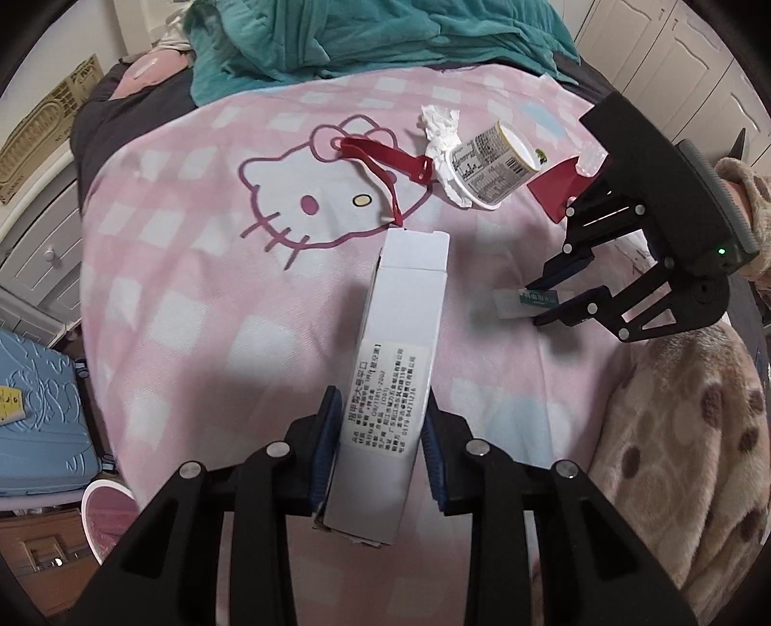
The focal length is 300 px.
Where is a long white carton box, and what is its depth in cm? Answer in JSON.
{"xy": [399, 365], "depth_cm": 10.6}
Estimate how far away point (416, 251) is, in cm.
12.2
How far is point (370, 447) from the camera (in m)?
0.096
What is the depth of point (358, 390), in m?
0.105
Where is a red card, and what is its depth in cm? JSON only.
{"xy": [553, 185], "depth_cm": 25.4}
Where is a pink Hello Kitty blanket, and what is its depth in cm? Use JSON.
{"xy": [192, 299], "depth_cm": 17.2}
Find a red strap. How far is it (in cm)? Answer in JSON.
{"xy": [393, 158], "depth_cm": 22.3}
